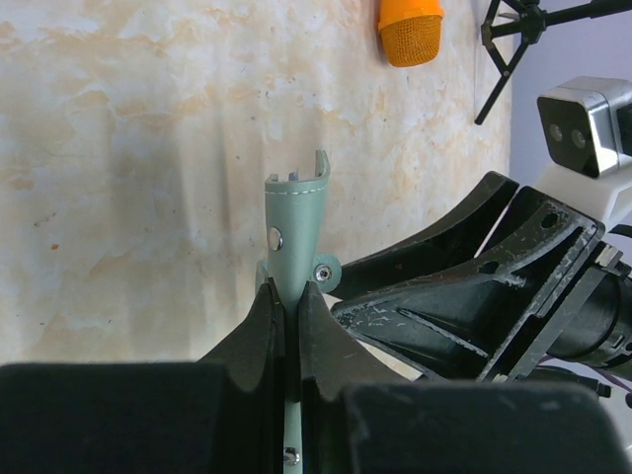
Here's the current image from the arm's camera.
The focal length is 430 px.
In three-dimensional space, how far apart are point 488,346 and point 94,142?
A: 199 millimetres B: 410 millimetres C: 846 millimetres D: 97 millimetres
Answer: A
distance from camera to point 17,343?
A: 268 millimetres B: 153 millimetres C: 468 millimetres
Answer: B
Check if point 513,290 is closer to camera than point 338,361.
A: No B: Yes
Answer: A
Looking at this photo, is point 94,142 or point 488,346 farther from where the picture was taken?
A: point 488,346 B: point 94,142
Answer: A
Find the distance between point 202,204 and the camera.
A: 1392 millimetres B: 219 millimetres C: 406 millimetres D: 752 millimetres
Answer: B
how far away is point 402,30 from the camera in this shot
A: 3143 millimetres B: 692 millimetres C: 325 millimetres D: 1475 millimetres
Answer: C
Distance between point 202,204 and point 513,290 please
A: 345 millimetres B: 158 millimetres C: 72 millimetres
Answer: B
